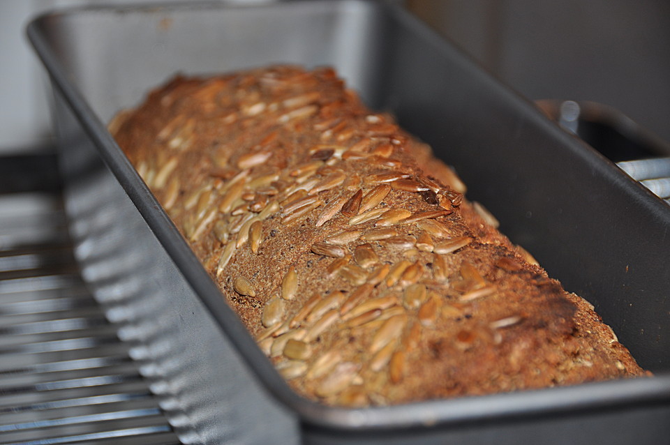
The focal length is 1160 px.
Question: What's the z-distance of the bread loaf at pixel (352,245) from the camera?
Answer: around 31.7 centimeters

Question: Please tell me how long the sunflower seed at pixel (426,215) is.
Answer: around 1.4 centimeters

Question: Guess how far the sunflower seed at pixel (426,215) is from the lens.
Answer: around 32.4 centimeters

